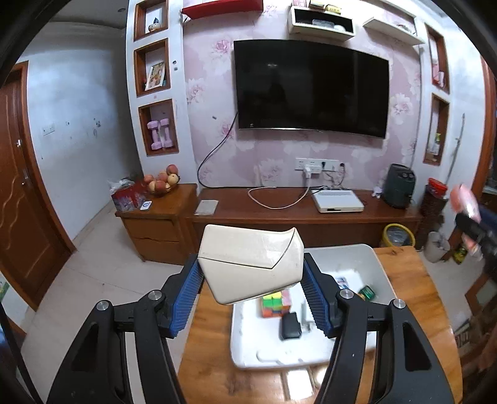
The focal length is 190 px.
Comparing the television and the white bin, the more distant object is the television.
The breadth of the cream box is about 38 mm.
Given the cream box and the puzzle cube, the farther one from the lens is the puzzle cube.
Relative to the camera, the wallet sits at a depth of 297 mm.
